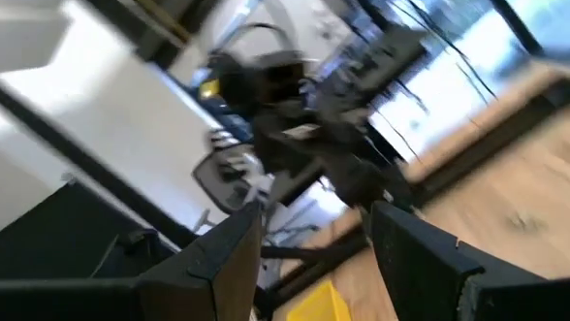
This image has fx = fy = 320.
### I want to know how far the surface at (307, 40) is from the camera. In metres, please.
3.013 m.

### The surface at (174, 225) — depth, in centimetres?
67.2 cm.

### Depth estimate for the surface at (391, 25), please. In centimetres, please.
118.6 cm.

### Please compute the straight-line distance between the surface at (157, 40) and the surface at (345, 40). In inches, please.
79.8 in.

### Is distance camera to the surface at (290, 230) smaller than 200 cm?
No.

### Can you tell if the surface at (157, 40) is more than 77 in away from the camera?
Yes.

